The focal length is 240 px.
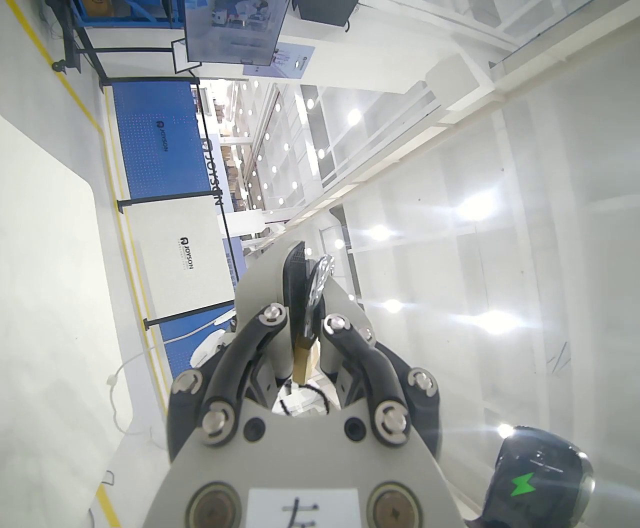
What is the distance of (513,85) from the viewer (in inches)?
161.40

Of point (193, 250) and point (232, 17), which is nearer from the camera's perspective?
point (232, 17)

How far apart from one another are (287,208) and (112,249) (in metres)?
6.688

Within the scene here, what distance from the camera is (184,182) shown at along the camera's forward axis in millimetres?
2832

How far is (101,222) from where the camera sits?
2116mm

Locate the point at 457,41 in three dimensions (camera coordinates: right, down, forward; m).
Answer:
(2.281, -3.449, 3.414)

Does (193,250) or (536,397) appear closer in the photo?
(193,250)

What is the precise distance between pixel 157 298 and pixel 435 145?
707.7 cm

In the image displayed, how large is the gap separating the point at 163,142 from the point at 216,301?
78.56 inches

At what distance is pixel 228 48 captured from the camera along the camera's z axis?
2077mm

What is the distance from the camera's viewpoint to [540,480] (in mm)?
389

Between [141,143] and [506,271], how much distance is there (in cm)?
781.3

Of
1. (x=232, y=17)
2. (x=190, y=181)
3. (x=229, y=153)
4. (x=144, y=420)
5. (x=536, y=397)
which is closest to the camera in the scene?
(x=232, y=17)

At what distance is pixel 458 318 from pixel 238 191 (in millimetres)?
8010

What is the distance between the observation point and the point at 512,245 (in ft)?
18.748

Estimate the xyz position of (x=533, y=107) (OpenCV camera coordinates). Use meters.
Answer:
(4.463, -3.133, 4.371)

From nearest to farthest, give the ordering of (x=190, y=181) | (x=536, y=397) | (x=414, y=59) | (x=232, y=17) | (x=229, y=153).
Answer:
(x=232, y=17) < (x=190, y=181) < (x=414, y=59) < (x=536, y=397) < (x=229, y=153)

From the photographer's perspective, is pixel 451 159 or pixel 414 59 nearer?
pixel 414 59

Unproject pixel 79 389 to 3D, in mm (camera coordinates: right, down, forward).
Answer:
(-401, 218, 382)

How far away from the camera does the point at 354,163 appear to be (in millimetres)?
7153

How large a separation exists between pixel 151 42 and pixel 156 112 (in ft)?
2.294

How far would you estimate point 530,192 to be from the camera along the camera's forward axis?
511.9 centimetres

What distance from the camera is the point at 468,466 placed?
6.343 meters
